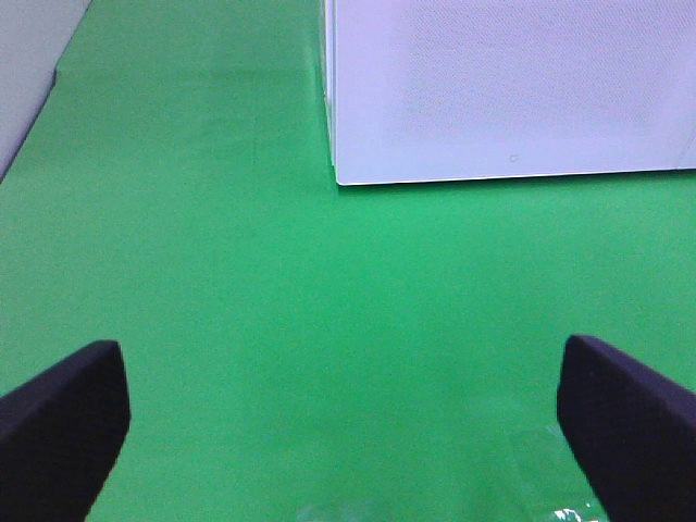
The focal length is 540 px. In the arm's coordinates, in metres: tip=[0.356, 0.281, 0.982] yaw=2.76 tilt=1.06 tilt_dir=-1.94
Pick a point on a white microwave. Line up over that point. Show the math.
White microwave: pixel (446, 89)
Going straight down, the gripper lands: below the picture
Error right in the picture ≈ 0.089 m
Error up in the picture ≈ 0.349 m
Picture right, in the arm's axes = (cos(yaw), sin(yaw)) = (cos(2.76), sin(2.76)) = (-0.928, 0.372)
Picture up, in the arm's axes = (-sin(yaw), cos(yaw)) = (-0.372, -0.928)
Move = error right × picture right + error up × picture up = 0.089 × (-0.928, 0.372) + 0.349 × (-0.372, -0.928) = (-0.212, -0.291) m
Goal = tip + move = (0.356, 0.281) + (-0.212, -0.291) = (0.144, -0.010) m
Distance to move = √((-0.212)² + (-0.291)²) = 0.360 m
Lined up before the move (within 0.02 m)? 0.360 ≥ 0.02, so no
